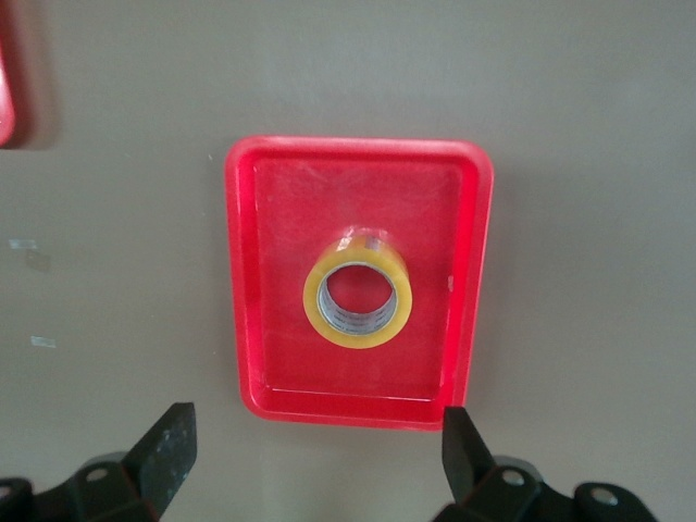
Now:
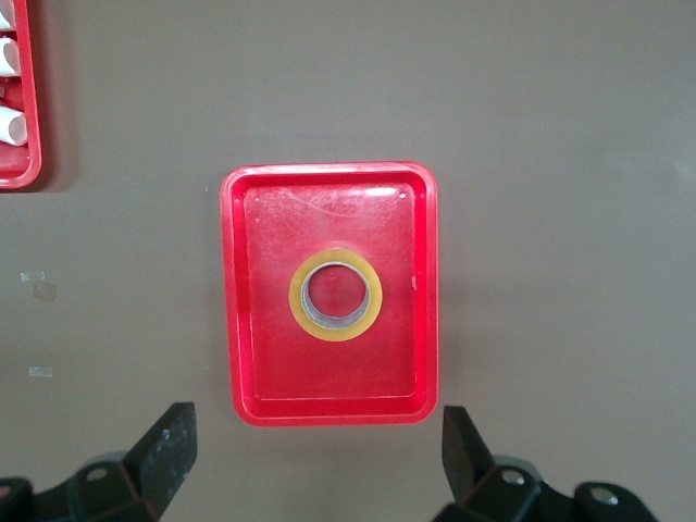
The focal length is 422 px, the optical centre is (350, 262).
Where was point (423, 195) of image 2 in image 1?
[474, 182]
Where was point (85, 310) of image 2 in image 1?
[81, 284]
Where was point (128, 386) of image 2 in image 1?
[132, 365]
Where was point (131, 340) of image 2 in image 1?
[132, 320]
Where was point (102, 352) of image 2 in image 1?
[103, 329]
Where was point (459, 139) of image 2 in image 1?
[529, 112]
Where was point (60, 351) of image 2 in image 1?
[59, 324]
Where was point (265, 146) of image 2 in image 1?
[282, 107]
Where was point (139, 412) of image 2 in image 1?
[144, 391]
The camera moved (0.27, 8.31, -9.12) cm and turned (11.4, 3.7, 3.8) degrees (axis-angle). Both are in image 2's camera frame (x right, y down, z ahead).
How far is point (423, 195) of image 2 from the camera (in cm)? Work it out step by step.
Match in image 1: (474, 182)
Lens distortion: small
Corrected for the turn = (474, 182) rotated by (-11.4, -3.7, -3.8) degrees = (440, 261)
Shift in y = 261 − 195 = 66 px
Pixels from centre = 261 − 262 = -1 px
Depth = (focal length × move down − pixels from centre × move ahead) ÷ shift = (422 × 8.31 − (-1) × (-9.12)) ÷ 66 = (3506.82 − 9.12) ÷ 66 = 3497.7 ÷ 66 = 53.0 cm
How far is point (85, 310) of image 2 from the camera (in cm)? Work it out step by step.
Match in image 1: (81, 284)
Lens distortion: small
Corrected for the turn = (81, 284) rotated by (-11.4, -3.7, -3.8) degrees = (35, 394)
Shift in y = 394 − 310 = 84 px
Pixels from centre = 394 − 262 = 132 px
Depth = (focal length × move down − pixels from centre × move ahead) ÷ shift = (422 × 8.31 − 132 × (-9.12)) ÷ 84 = (3506.82 − (-1203.84)) ÷ 84 = 4710.66 ÷ 84 = 56.1 cm
